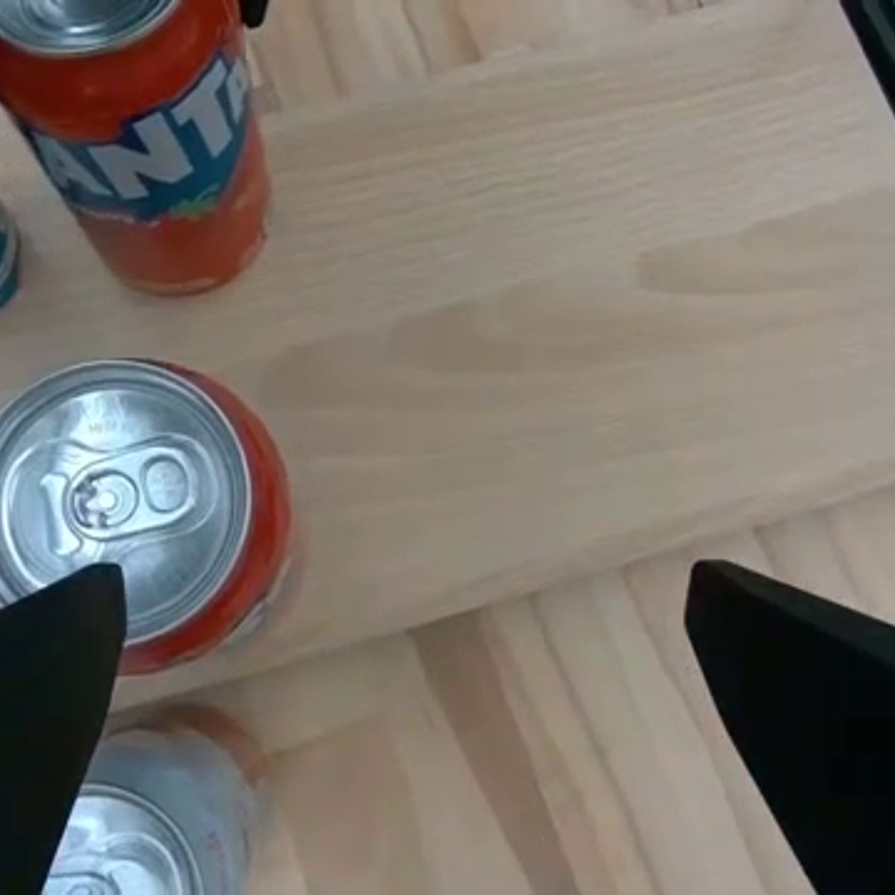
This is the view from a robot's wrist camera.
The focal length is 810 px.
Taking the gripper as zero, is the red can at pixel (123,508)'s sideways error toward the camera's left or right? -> left
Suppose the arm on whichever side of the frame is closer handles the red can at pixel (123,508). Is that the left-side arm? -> yes
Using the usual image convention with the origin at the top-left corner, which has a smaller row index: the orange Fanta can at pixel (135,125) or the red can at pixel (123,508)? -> the orange Fanta can
